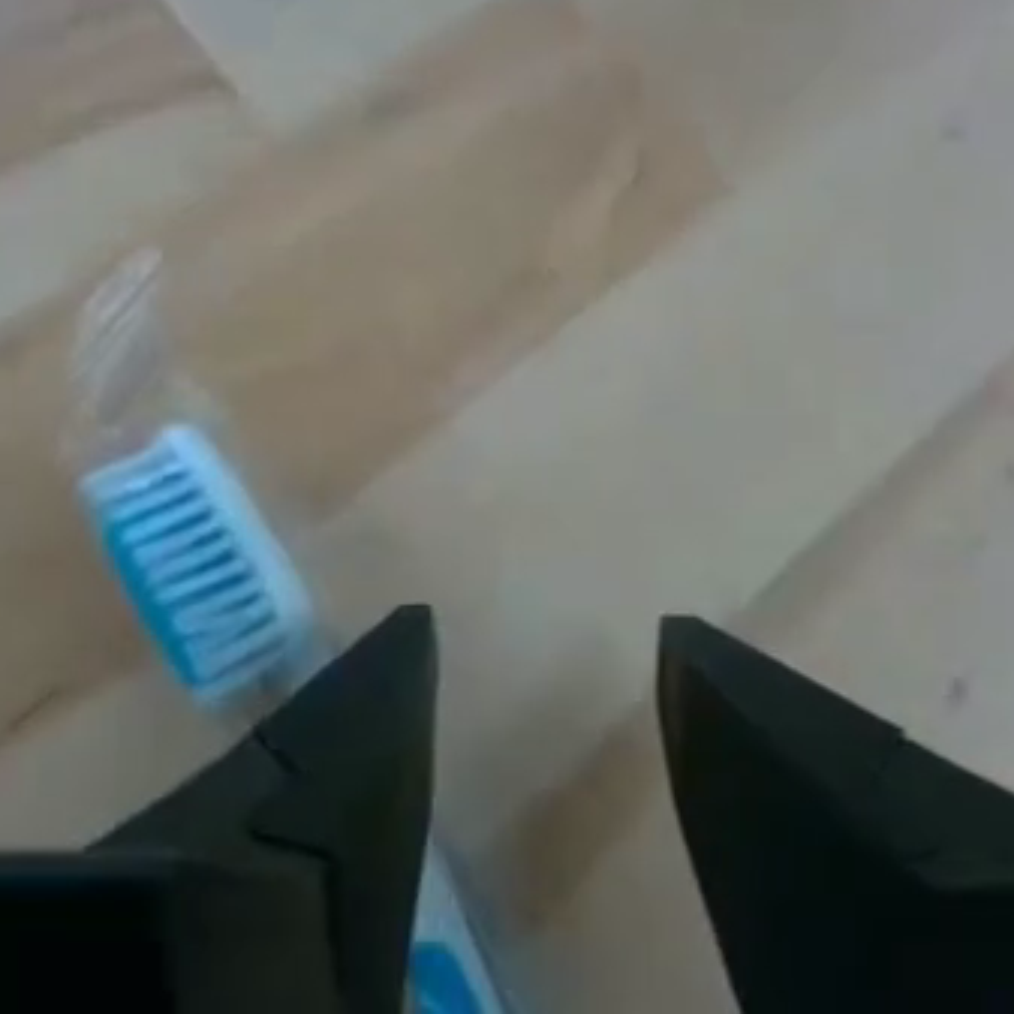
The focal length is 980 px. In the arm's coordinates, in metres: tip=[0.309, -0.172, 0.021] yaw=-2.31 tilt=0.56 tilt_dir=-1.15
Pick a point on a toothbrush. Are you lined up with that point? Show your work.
Toothbrush: pixel (188, 558)
Where the gripper would land: (511, 651)
Offset right in the image ~ -0.041 m
Offset up in the image ~ 0.010 m
Image right, in the arm's axes = (cos(yaw), sin(yaw)) = (cos(-2.31), sin(-2.31)) = (-0.674, -0.739)
Image up, in the arm's axes = (-sin(yaw), cos(yaw)) = (0.739, -0.674)
Move = offset right * image right + offset up * image up = -0.041 * (-0.674, -0.739) + 0.010 * (0.739, -0.674) = (0.035, 0.024) m
New position = tip + move = (0.309, -0.172) + (0.035, 0.024) = (0.344, -0.148) m
Distance to move = sqrt(0.035**2 + 0.024**2) = 0.042 m
Lined up (within 0.02 m)? 0.042 >= 0.02, so no
